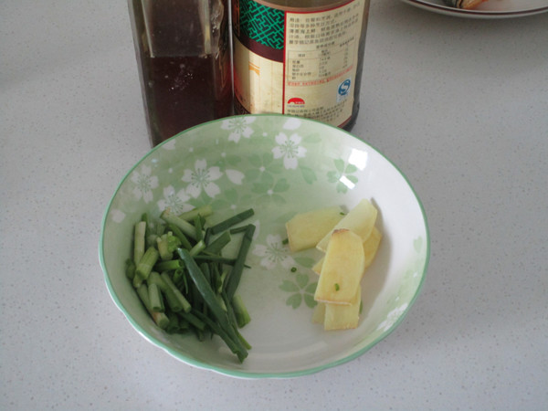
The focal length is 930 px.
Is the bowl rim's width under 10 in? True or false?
true
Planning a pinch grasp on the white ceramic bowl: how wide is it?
6.5 in
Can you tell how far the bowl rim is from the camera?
16.0 in
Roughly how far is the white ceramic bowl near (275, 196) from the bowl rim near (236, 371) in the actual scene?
5.3 in
